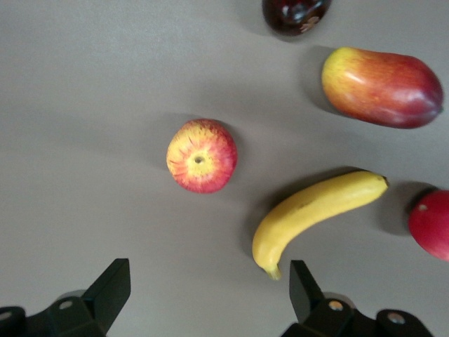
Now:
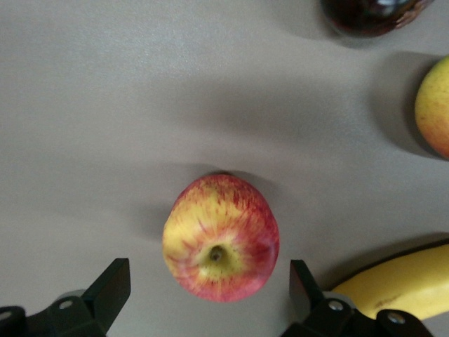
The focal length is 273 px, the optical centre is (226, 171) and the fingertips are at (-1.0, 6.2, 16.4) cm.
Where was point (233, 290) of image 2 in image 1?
[208, 182]
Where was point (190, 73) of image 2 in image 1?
[186, 54]
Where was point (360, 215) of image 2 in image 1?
[293, 153]
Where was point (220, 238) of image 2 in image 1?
[201, 148]
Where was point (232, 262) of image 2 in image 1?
[208, 165]
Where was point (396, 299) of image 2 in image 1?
[311, 202]
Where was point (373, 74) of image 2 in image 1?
[300, 59]
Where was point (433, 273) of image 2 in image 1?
[335, 187]
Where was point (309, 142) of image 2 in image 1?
[260, 102]
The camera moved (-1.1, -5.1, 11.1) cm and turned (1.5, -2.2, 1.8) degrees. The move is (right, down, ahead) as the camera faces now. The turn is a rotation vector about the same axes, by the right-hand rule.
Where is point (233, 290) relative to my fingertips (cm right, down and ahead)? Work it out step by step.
Same point in image 1: (208, 182)
Lens distortion: small
Corrected for the turn = (208, 182) rotated by (-1.5, 2.2, -1.8) degrees = (219, 190)
Parallax in y = 190 - 290 = -100 px
Pixels from centre = 190 - 171 = 19 px
Depth = (focal length * move down - pixels from centre * move ahead) / parallax = (273 * (-5.1) - 19 * 11.1) / (-100) = (-1392.3 - 210.9) / (-100) = -1603.2 / (-100) = 16.0 cm
Right of the camera = (x - centre x) * depth / focal length = (233 - 226) * 16.0 / 273 = 0.4 cm
Down from the camera = (y - centre y) * depth / focal length = (290 - 171) * 16.0 / 273 = 7.0 cm
Offset = (right, down, depth) - fingertips = (0.4, 7.0, 16.0) - (-1.0, 6.2, 16.4) = (1.4, 0.8, -0.4) cm
If I closed now, would that point be between the fingertips? yes
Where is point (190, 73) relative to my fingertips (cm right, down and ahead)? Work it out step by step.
Same point in image 1: (186, 54)
Lens distortion: small
Corrected for the turn = (186, 54) rotated by (-1.5, 2.2, -1.8) degrees = (194, 64)
Parallax in y = 64 - 73 = -9 px, too small to triangulate
Depth ~ 18.3 cm
Right of the camera = (x - centre x) * depth / focal length = (190 - 226) * 18.3 / 273 = -2.4 cm
Down from the camera = (y - centre y) * depth / focal length = (73 - 171) * 18.3 / 273 = -6.6 cm
Offset = (right, down, depth) - fingertips = (-2.4, -6.6, 18.3) - (-1.0, 6.2, 16.4) = (-1.4, -12.8, 1.9) cm
If I closed now, would that point be between the fingertips? no
